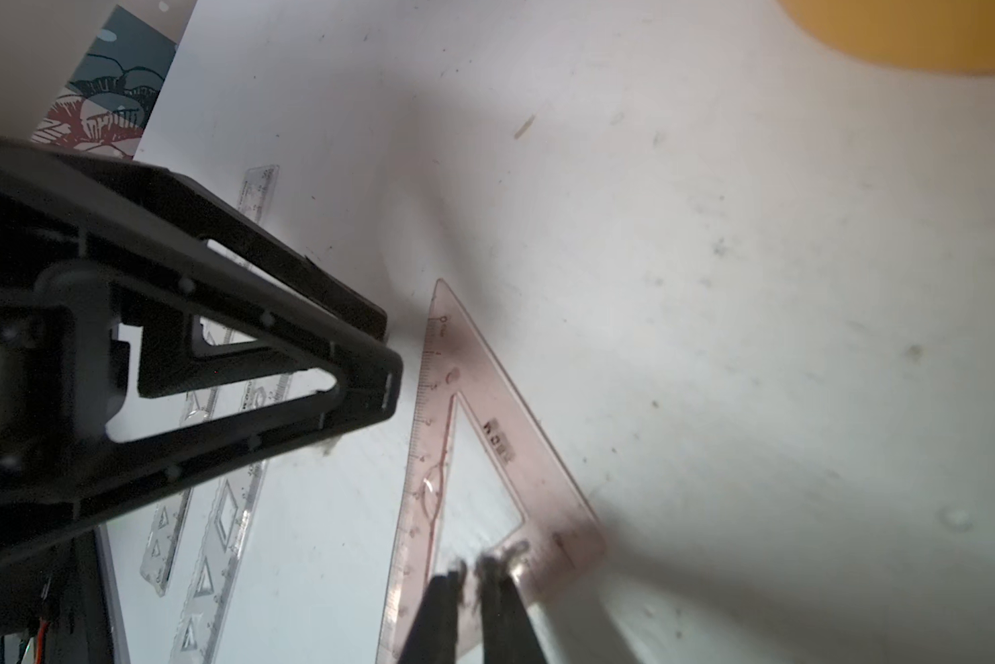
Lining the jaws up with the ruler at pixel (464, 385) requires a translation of 0 cm to the left and 2 cm up.
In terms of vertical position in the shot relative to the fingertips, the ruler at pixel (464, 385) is further up.
